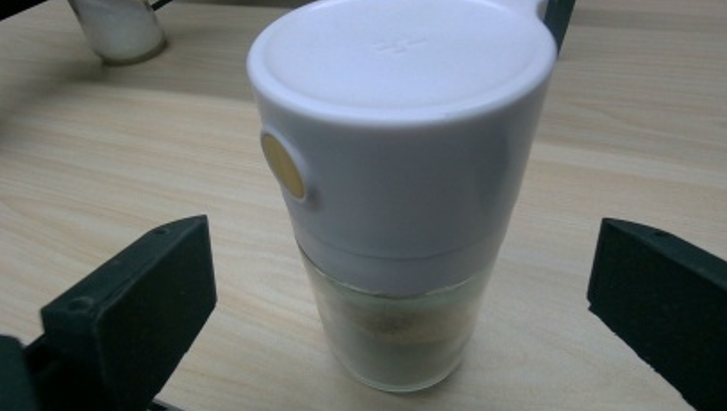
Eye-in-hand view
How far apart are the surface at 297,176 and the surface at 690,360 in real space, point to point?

3.2 inches

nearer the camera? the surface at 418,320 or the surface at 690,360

the surface at 690,360

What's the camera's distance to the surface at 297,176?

3.2 inches

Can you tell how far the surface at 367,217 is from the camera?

3.2 inches

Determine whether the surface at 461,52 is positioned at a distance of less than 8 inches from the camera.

yes

